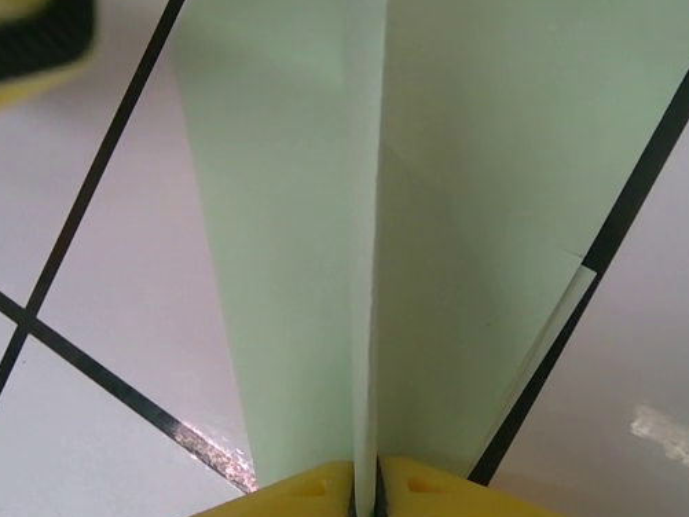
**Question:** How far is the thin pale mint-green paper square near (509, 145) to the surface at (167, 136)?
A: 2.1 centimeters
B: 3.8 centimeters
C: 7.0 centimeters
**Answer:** C

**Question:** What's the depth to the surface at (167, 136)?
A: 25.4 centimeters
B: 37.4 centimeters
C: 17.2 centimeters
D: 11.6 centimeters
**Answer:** D

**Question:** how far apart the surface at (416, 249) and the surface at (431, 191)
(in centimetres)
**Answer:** 1.1 centimeters

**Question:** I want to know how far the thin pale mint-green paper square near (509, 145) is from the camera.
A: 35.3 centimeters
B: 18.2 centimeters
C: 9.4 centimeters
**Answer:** C

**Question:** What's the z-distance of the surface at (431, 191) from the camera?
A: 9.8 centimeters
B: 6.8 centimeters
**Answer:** A

